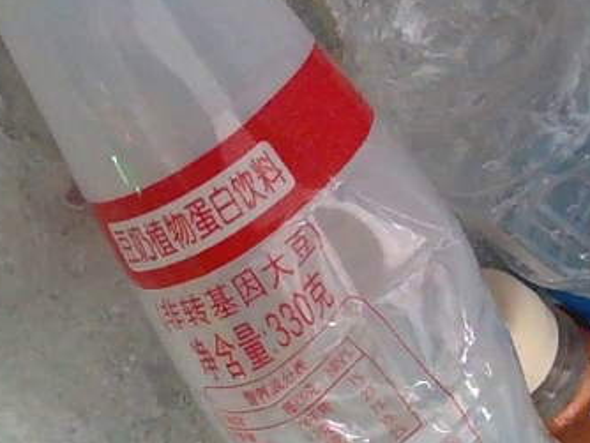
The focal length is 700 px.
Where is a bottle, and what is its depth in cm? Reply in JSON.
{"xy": [315, 299], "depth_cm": 9.9}
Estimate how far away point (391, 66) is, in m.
0.148
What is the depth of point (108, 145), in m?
0.092
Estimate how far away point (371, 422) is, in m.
0.106
